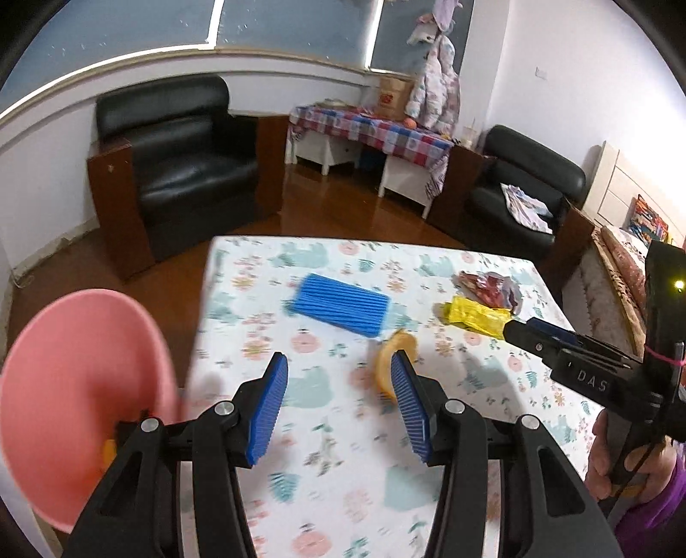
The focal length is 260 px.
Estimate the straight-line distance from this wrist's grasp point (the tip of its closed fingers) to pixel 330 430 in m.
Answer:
0.08

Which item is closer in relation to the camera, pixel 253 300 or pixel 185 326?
pixel 253 300

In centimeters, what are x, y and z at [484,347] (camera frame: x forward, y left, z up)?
(25.7, -15.7, -6.2)

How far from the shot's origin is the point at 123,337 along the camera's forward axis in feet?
0.67

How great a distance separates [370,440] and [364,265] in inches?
8.06

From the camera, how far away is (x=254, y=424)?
7.2 cm

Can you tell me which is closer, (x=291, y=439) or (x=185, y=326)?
(x=291, y=439)

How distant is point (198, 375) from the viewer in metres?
0.18

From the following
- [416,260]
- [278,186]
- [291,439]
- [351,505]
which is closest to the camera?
[351,505]

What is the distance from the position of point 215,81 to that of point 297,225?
3.480ft

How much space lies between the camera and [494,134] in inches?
55.58

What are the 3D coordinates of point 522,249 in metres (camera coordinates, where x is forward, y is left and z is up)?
(1.143, -0.951, 0.223)

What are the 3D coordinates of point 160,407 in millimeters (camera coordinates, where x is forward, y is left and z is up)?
(126, 114, -73)

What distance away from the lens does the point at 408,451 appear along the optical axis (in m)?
0.17

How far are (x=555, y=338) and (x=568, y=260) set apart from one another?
1.38 meters

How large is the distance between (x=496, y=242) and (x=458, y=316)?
1270 mm

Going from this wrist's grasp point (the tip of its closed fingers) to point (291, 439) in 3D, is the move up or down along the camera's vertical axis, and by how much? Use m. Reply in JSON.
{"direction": "down", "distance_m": 0.071}

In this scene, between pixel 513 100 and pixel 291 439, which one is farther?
pixel 513 100

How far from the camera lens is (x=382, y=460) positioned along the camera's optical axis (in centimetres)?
16.3

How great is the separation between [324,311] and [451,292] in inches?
6.69

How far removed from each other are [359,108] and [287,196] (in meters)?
1.01

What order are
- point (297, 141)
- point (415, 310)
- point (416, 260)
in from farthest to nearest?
point (297, 141), point (416, 260), point (415, 310)

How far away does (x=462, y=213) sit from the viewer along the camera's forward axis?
135.0 cm

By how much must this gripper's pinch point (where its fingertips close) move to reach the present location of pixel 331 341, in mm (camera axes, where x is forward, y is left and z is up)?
(107, 9, -10)

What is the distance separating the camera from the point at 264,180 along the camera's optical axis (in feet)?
3.74

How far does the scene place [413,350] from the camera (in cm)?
22.4

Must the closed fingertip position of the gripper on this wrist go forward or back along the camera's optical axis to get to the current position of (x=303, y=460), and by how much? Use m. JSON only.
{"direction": "forward", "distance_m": 0.025}
